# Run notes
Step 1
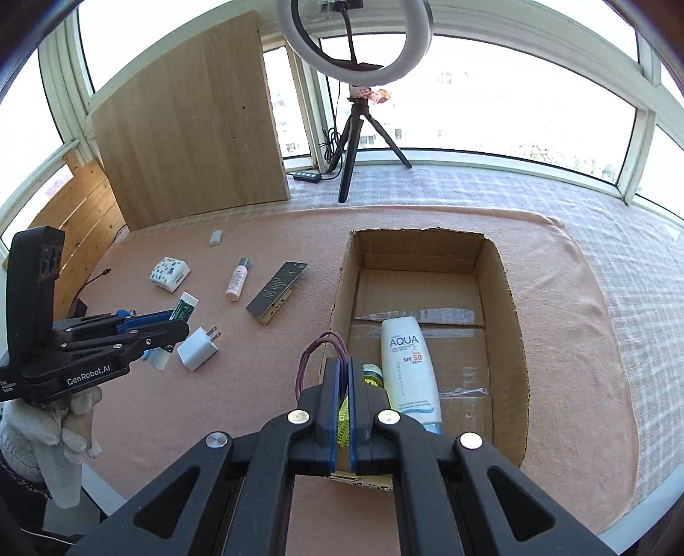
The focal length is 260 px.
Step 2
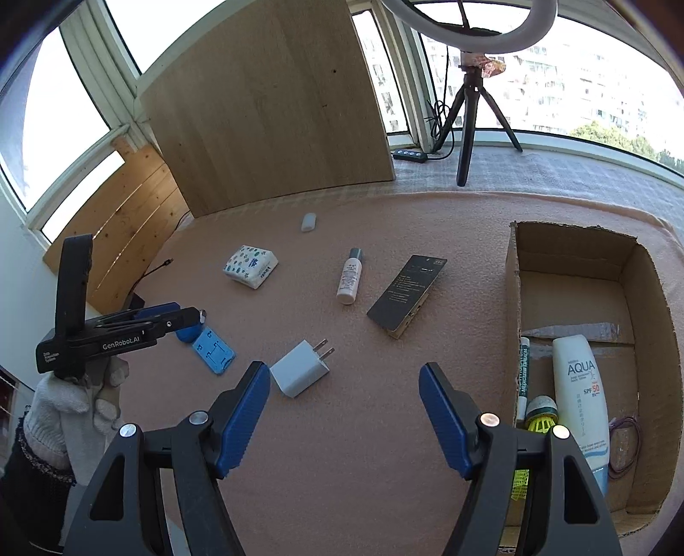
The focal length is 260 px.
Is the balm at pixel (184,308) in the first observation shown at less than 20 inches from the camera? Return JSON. {"estimate": true}
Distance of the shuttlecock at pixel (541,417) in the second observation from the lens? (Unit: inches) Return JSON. {"estimate_in": 5}
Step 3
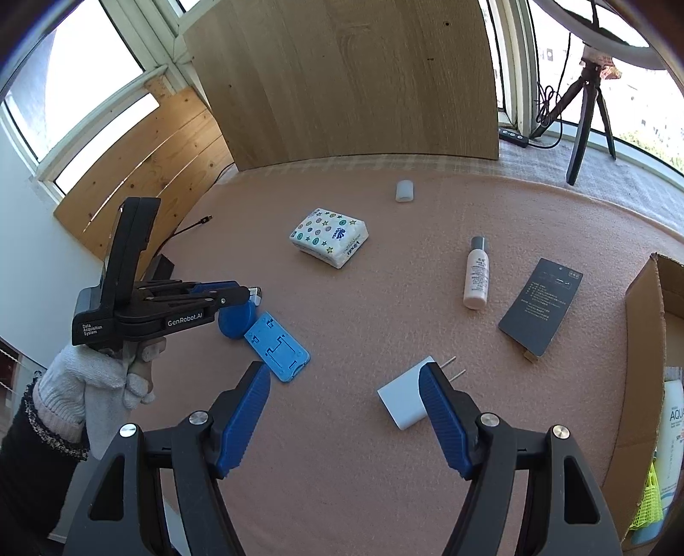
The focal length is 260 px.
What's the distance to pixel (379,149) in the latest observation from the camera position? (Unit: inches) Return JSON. {"estimate_in": 15}
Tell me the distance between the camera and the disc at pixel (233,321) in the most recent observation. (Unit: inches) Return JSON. {"estimate_in": 11}
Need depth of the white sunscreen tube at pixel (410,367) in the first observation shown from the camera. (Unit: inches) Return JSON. {"estimate_in": 9}
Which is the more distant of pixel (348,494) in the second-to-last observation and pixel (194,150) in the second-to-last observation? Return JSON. {"estimate": "pixel (194,150) in the second-to-last observation"}
